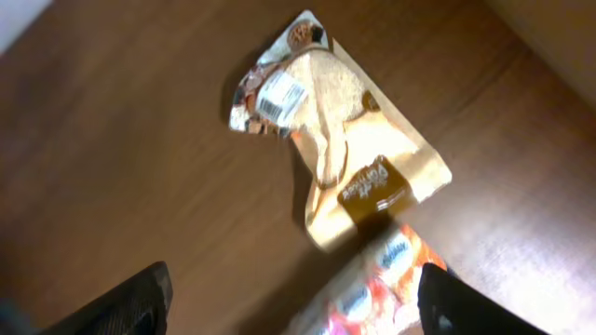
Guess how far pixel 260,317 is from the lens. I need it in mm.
332 mm

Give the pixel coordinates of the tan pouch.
345,159

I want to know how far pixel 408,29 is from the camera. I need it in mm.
324 mm

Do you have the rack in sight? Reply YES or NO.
NO

